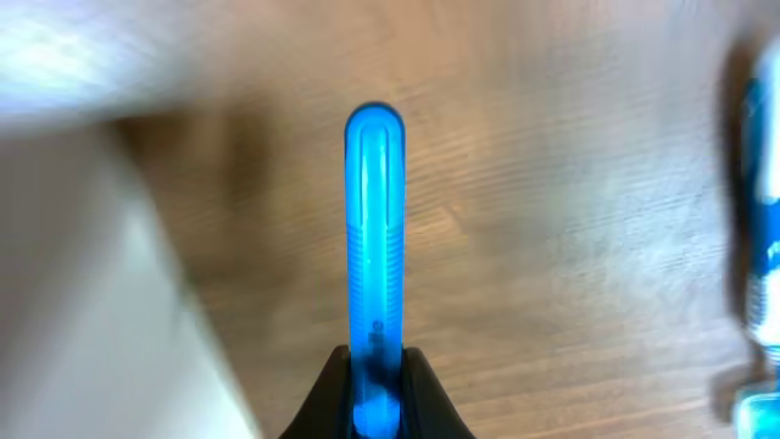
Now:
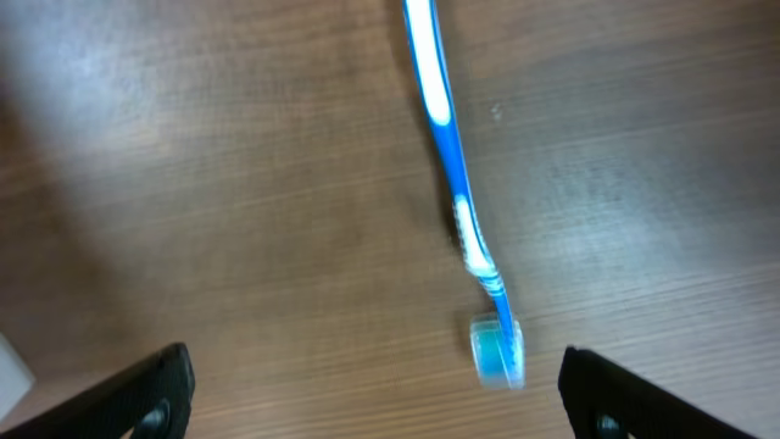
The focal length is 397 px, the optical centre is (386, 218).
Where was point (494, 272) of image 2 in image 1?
out of view
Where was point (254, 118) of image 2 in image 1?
[554, 206]
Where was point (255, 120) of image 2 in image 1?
[555, 207]
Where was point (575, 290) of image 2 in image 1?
out of view
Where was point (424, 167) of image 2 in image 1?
[715, 239]
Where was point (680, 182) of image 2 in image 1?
out of view
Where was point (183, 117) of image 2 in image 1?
[485, 210]
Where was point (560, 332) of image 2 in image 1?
out of view
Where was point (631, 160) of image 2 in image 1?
out of view
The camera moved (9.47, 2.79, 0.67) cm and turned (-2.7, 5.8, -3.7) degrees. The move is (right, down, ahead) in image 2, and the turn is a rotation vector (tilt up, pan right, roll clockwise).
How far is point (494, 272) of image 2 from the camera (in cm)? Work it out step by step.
Same point in image 1: out of view, so can't triangulate
Depth ~ 16.9 cm
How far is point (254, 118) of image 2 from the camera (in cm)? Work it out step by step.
Same point in image 1: (554, 206)
Lens distortion: small
Corrected for the turn = (554, 206) rotated by (2.7, -5.8, 3.7) degrees = (510, 197)
Shift in x = 510 - 254 = 256 px
Pixels from centre = 510 - 386 = 124 px
Depth = (focal length * move right - pixels from centre * move ahead) / shift = (397 * 9.47 - 124 * 0.67) / 256 = (3759.59 - 83.08) / 256 = 3676.51 / 256 = 14.4 cm
